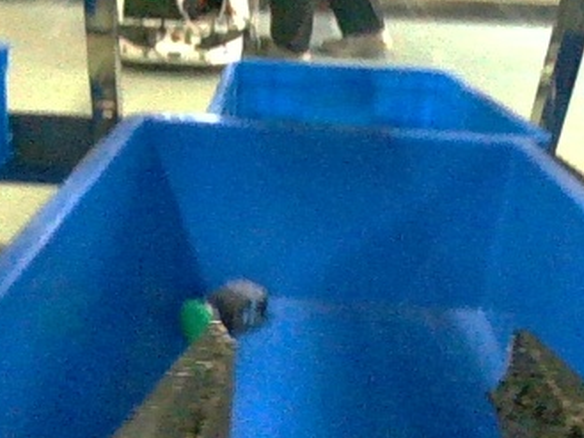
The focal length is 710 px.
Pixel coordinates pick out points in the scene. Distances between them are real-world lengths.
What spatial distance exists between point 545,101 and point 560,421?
1040 millimetres

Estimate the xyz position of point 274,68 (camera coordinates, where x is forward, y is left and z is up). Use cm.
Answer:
(102.6, 2.6, 22.1)

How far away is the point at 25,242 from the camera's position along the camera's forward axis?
36.4 cm

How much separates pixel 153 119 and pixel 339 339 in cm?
24.8

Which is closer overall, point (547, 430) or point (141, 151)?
point (547, 430)

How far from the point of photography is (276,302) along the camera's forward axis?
664 mm

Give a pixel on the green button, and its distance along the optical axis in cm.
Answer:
(190,318), 58.6 cm

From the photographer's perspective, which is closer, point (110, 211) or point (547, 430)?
point (547, 430)

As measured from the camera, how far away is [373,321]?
64.8 centimetres

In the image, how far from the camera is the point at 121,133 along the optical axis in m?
0.565

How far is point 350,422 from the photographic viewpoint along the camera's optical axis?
52.0cm

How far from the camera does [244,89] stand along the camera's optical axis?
40.15 inches

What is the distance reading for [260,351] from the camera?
592 millimetres

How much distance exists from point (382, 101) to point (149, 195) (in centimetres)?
54.5

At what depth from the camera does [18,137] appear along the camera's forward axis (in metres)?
1.046

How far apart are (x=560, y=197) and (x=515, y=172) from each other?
4.07 inches

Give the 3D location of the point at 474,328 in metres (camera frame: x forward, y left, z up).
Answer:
(0.648, -0.166, -0.099)

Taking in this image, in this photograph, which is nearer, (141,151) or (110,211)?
(110,211)
